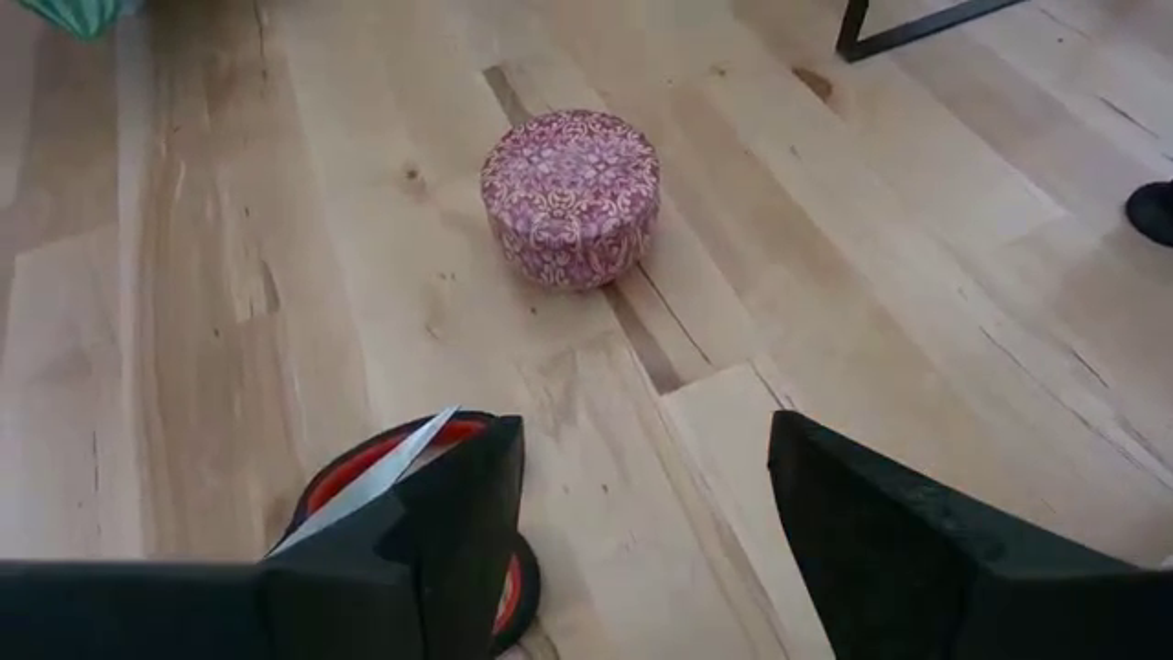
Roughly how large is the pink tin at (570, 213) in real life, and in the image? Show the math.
Real size ~ 6.5 cm
Edges: (570, 109), (570, 288)
Size in pixels = 288 - 109 = 179 px
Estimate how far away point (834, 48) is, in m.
0.28
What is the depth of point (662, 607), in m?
0.17
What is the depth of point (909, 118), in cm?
25.8
